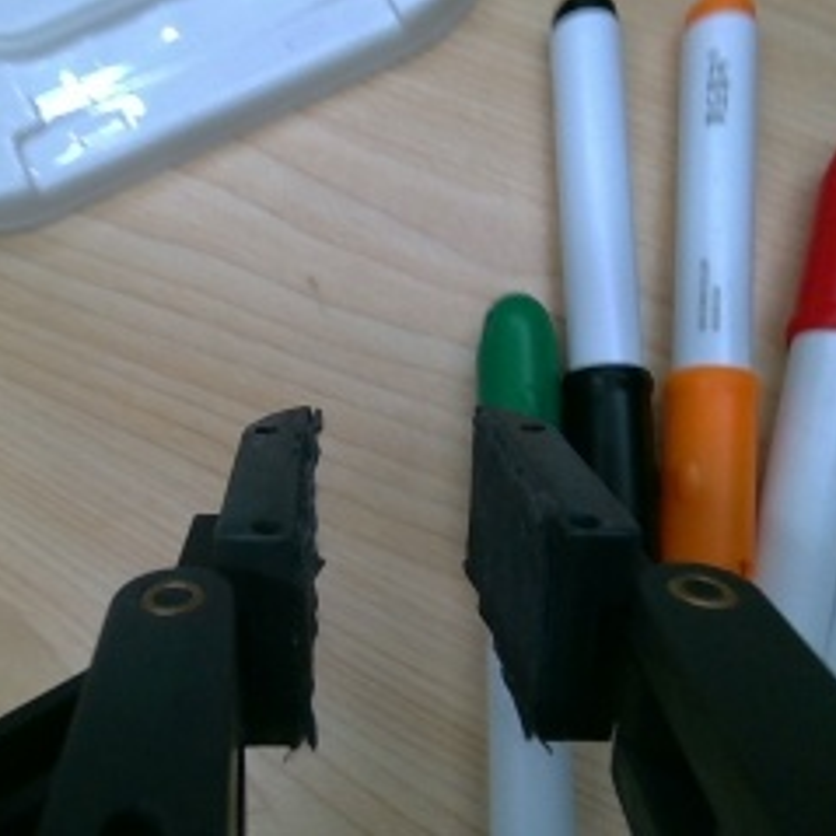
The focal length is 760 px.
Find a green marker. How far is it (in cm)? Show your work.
Pixel: (522, 355)
Edges: (477, 360), (557, 360)
Size in pixels = 557 - 477 = 80 px
Real size ≈ 1.6 cm
Distance from the camera = focal length × real size / size in pixels = 760 × 1.6 / 80 = 15.2 cm
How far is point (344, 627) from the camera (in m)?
0.15
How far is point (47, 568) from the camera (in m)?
0.16
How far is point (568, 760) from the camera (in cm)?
13.6
